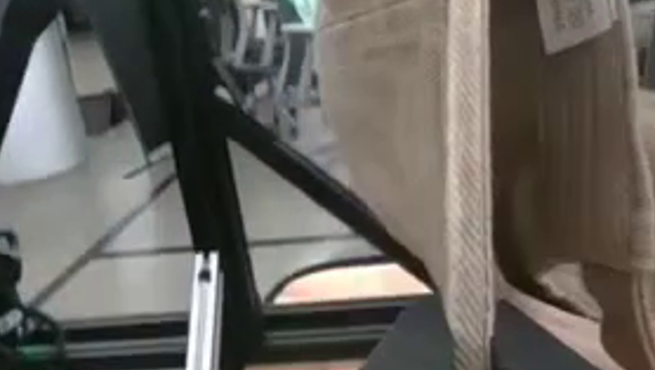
The camera is separated from the surface at (331, 274) by 0.8 meters.
The surface at (460, 258) appears at a camera distance of 0.1 meters.
In this image, the depth of the surface at (24, 154) is roughly 4.4 meters.
In the real scene, the surface at (10, 291) and the surface at (41, 291) are separated by 2.5 meters, point to point.
The distance from the surface at (24, 154) to the surface at (460, 258) is 4.6 meters.
The surface at (331, 274) and the surface at (38, 227) sit about 3.3 meters from each other.
Out of the surface at (38, 227) and the surface at (10, 291), the one further from the camera is the surface at (38, 227).
The range from the camera to the surface at (41, 291) is 3.1 meters.
